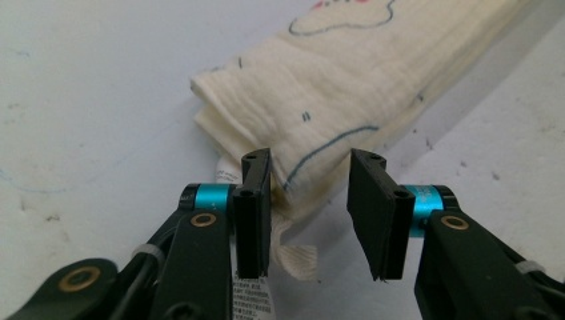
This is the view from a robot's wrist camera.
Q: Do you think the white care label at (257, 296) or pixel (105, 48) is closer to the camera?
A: The white care label at (257, 296)
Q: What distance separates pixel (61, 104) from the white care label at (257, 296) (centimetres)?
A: Approx. 13.2 cm
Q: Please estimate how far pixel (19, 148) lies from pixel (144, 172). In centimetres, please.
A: Approx. 6.0 cm
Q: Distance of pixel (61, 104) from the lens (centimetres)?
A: Approx. 14.0 cm
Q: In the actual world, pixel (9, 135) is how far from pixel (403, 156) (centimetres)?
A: Approx. 18.0 cm
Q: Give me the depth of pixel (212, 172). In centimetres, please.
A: Approx. 12.5 cm
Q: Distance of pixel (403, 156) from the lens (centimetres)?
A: Approx. 13.1 cm
